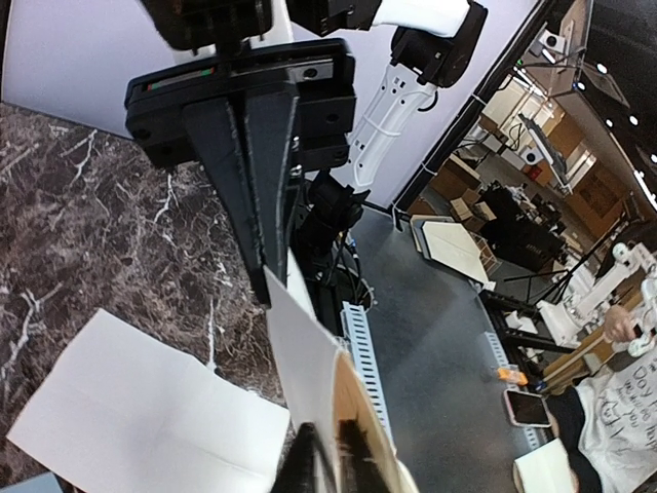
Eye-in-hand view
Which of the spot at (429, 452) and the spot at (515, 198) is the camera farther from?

Farther: the spot at (515, 198)

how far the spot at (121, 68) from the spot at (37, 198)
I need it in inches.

About 12.4 in apart.

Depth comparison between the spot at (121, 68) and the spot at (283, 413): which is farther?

The spot at (121, 68), it's more distant.

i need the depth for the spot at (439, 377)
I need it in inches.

Close to 21.1 in.

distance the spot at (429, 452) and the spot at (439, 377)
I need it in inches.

They're about 20.7 in apart.

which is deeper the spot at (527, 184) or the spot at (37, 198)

The spot at (527, 184), I'd say.

